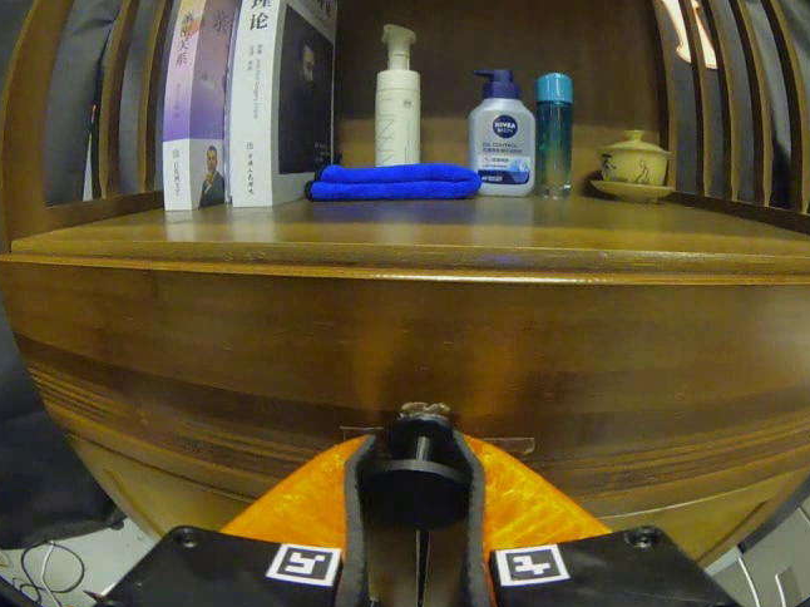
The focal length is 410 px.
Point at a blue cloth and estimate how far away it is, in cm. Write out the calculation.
Pixel: (410, 181)
Edge pixels: (312, 182), (479, 182)
Span in the image = 479 - 312 = 167 px
Real span ~ 13.5 cm
Depth = focal length * real span / span in the image = 410 * 13.5 / 167 = 33.1 cm
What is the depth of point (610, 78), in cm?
42.4
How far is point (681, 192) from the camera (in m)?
0.394
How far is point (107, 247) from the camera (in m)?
0.154
